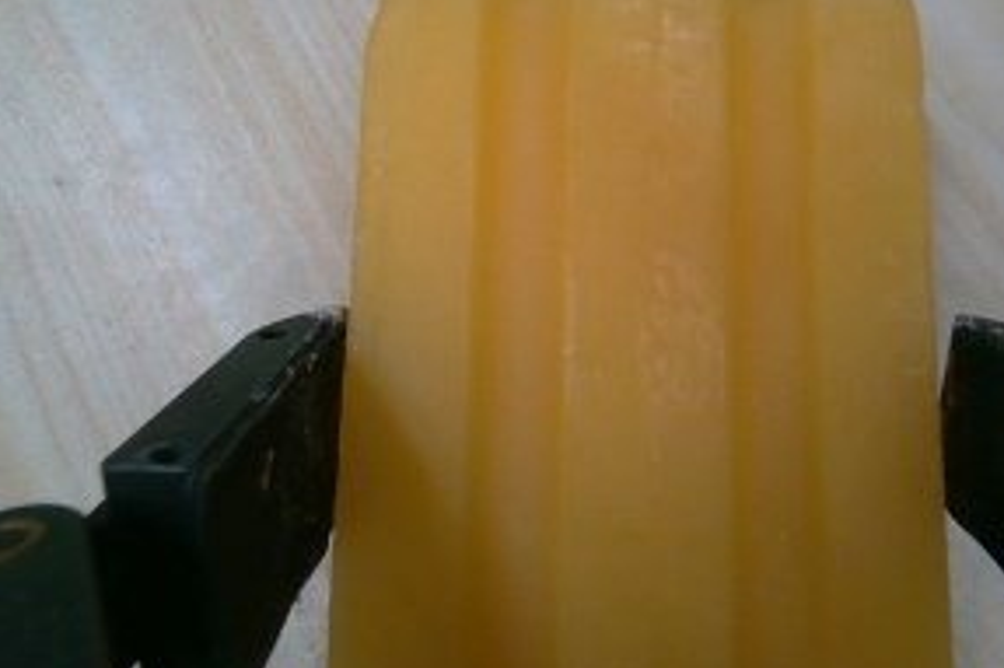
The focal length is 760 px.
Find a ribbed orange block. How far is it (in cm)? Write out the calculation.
Location: (638, 540)
Opposite edges: (351, 337), (932, 337)
Span in the image = 932 - 351 = 581 px
Actual span: about 6.1 cm
Distance from the camera = focal length * actual span / span in the image = 760 * 6.1 / 581 = 8.0 cm
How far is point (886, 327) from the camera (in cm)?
8.2
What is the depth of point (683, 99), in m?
0.098
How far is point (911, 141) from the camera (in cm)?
9.8
